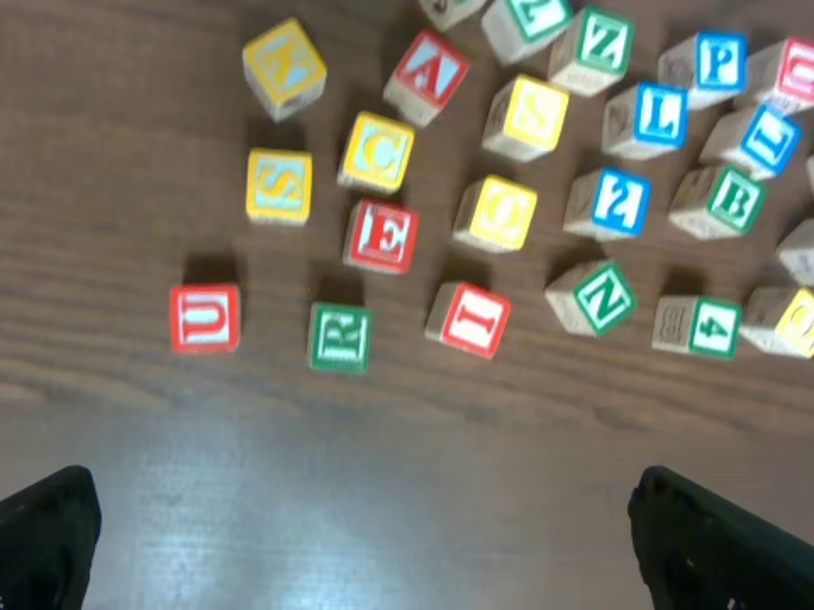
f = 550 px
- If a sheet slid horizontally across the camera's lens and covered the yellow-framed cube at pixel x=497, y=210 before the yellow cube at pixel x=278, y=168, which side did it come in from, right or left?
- right
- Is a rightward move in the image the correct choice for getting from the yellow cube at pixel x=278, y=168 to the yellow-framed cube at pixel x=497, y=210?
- yes
